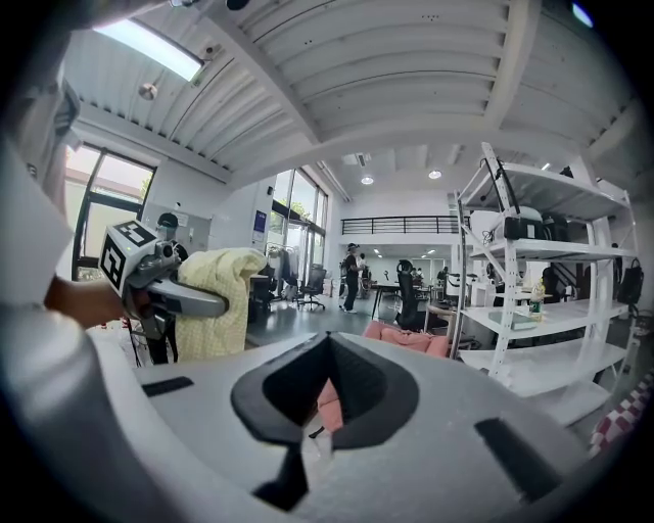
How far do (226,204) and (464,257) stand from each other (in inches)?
138.95

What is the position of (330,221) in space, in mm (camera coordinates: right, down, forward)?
(74, -1593, 6558)

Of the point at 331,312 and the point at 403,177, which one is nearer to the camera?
the point at 331,312

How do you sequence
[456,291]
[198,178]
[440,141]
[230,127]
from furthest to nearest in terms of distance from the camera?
[456,291], [198,178], [230,127], [440,141]

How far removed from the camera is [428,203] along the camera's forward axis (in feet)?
20.130

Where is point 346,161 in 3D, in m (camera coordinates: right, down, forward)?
(0.719, -3.832, 5.554)

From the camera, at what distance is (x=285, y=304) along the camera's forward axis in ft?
13.186

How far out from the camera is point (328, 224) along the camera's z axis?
6.527m

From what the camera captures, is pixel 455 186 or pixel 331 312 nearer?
pixel 331 312

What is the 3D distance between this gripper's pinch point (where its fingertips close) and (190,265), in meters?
0.209

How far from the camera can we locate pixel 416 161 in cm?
579.1

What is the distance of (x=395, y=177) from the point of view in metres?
6.675

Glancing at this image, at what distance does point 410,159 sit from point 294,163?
6.436 m

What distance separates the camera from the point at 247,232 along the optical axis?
3006 mm

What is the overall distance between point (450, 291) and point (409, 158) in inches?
230.78

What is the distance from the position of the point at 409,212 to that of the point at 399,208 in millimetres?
506

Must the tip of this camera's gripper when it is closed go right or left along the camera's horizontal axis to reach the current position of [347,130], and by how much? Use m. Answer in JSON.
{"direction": "right", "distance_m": 0.220}

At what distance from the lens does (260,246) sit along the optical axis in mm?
3317

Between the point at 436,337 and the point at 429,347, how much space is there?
10.3 cm

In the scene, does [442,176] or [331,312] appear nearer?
[331,312]

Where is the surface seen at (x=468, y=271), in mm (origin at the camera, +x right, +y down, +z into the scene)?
(5979, 570, 5271)

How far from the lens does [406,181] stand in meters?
6.508

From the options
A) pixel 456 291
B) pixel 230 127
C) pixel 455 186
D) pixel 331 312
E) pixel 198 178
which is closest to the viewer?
pixel 230 127

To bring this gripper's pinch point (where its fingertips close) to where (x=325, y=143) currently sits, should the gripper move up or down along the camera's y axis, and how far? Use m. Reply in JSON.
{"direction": "up", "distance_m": 1.372}

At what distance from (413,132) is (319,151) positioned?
106.2cm

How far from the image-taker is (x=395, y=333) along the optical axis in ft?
3.610

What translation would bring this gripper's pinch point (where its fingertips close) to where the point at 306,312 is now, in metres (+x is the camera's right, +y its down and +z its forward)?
(-0.534, 1.235, 3.421)
